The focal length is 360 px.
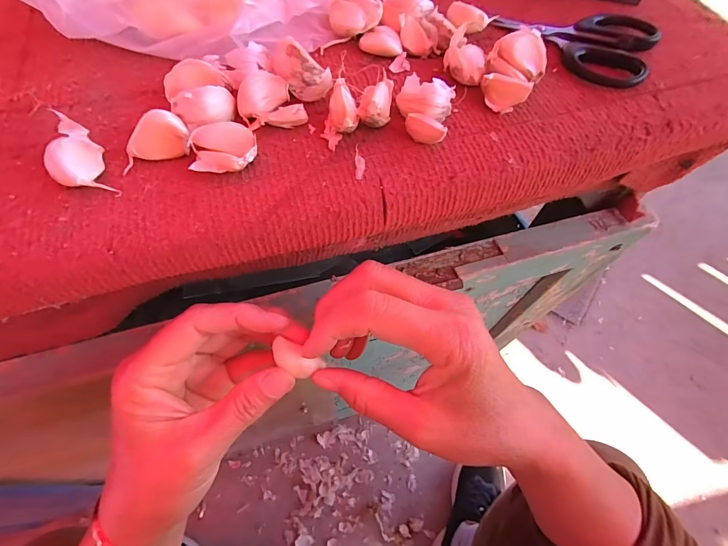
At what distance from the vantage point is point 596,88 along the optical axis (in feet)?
0.755

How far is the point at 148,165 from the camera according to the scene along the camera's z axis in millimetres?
190

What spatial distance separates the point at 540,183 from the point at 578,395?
85.7 centimetres

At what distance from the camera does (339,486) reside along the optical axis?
0.749 m

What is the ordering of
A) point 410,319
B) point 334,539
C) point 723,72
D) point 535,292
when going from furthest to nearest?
point 334,539 > point 535,292 > point 723,72 > point 410,319

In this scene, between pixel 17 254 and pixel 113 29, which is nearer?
pixel 17 254

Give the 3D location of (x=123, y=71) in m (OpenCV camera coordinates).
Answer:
(-0.150, -0.126, 0.225)

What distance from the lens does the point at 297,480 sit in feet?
2.476

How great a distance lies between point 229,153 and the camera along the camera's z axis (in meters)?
0.180

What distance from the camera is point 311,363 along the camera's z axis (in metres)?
0.197

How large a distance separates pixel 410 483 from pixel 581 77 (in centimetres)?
77.8

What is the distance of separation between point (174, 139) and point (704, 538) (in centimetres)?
115.9

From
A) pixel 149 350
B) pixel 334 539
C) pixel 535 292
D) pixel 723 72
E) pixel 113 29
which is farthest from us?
pixel 334 539

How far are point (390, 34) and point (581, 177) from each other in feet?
0.507

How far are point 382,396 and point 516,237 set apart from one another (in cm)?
20.3

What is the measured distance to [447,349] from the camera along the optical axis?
16.2 centimetres

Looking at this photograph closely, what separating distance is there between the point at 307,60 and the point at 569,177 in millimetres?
171

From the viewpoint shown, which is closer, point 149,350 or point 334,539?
point 149,350

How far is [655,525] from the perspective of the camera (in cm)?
23.2

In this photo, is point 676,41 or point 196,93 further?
point 676,41

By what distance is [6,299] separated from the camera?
0.542 feet

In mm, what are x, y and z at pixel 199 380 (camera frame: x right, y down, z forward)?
(-99, 65, 217)

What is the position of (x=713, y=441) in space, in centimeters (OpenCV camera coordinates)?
(82.0, 39.5, 84.5)
